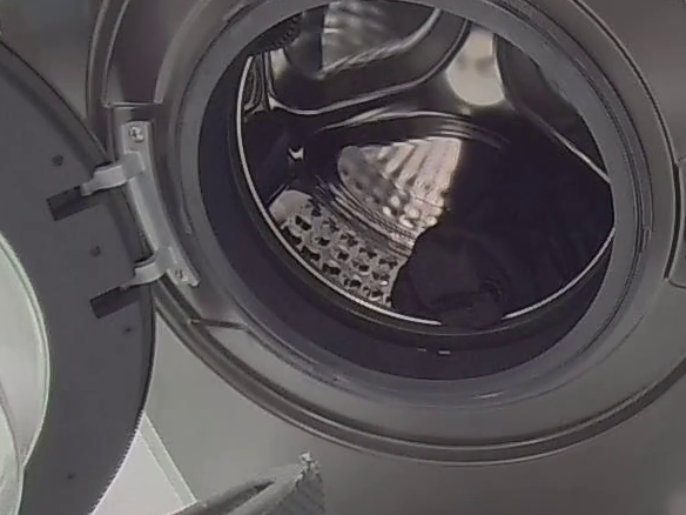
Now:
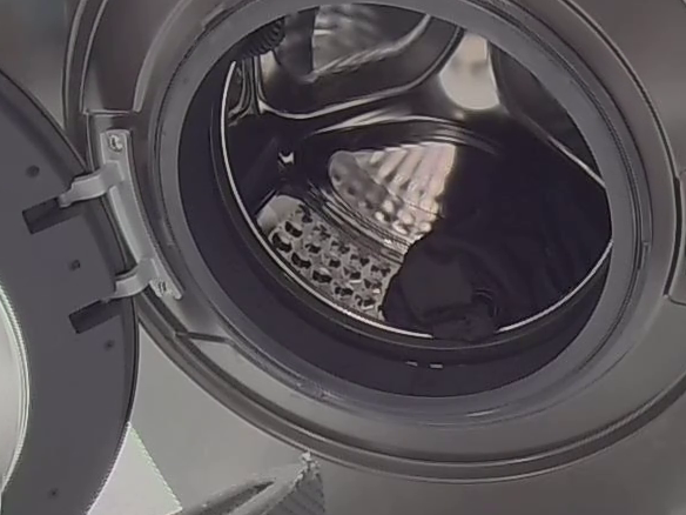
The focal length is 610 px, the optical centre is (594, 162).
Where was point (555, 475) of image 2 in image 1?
[559, 458]
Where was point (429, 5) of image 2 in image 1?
[440, 0]
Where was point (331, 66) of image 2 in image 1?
[340, 63]
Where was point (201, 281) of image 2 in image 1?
[218, 269]
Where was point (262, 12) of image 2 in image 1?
[280, 8]
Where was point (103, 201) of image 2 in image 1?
[124, 191]
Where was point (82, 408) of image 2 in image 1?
[100, 393]
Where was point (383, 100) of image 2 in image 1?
[391, 96]
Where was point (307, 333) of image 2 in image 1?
[319, 320]
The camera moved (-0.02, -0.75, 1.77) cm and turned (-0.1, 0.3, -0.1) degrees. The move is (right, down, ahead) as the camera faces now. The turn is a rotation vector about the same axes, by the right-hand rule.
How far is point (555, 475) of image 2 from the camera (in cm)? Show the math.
In image 1: (559, 458)
Lens distortion: too large to triangulate
Depth: about 45.0 cm
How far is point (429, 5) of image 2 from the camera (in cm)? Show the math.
In image 1: (440, 0)
Lens distortion: small
Corrected for the turn = (440, 0) rotated by (0.1, -0.3, 0.1) degrees = (437, -2)
Parallax in x = 437 - 429 = 8 px, too small to triangulate
Depth: about 29.9 cm
